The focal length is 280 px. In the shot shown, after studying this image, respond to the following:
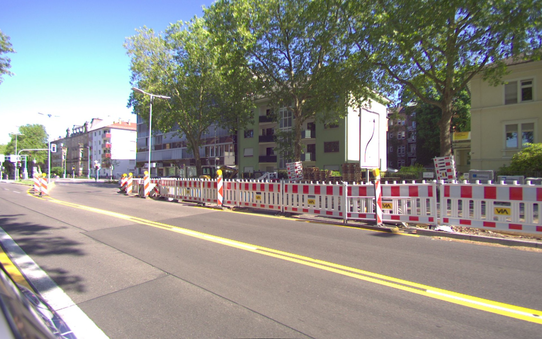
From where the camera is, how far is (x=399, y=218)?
22.5 feet

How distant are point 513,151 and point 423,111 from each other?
39266 millimetres

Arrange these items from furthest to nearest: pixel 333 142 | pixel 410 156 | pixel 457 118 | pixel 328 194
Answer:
pixel 410 156 → pixel 457 118 → pixel 333 142 → pixel 328 194

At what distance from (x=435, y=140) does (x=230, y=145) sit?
41047mm

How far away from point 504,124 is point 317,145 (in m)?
17.5

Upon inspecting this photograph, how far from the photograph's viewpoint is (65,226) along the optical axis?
7.88 metres

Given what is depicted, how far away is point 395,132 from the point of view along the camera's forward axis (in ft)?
259

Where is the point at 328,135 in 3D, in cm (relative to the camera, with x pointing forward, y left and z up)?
(3351, -732, 386)

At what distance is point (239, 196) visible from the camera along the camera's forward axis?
77.6 ft

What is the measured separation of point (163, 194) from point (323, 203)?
10.5 m

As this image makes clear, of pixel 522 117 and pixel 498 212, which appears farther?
pixel 522 117

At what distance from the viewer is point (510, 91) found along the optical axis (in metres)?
23.0

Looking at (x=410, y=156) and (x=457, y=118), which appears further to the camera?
(x=410, y=156)

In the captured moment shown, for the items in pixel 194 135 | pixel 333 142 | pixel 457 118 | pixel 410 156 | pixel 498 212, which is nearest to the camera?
pixel 498 212

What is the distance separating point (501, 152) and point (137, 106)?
4051 cm

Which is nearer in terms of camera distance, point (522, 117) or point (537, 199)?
point (537, 199)

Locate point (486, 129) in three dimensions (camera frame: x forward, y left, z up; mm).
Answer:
(23829, -18624, 3202)

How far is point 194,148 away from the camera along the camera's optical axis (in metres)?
37.1

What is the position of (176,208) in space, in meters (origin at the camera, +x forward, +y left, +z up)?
(11.21, 3.58, -1.56)

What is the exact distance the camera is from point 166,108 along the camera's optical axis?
38411mm

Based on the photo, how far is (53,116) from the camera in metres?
36.2

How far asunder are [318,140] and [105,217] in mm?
28029

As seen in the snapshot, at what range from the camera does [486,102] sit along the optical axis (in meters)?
23.9
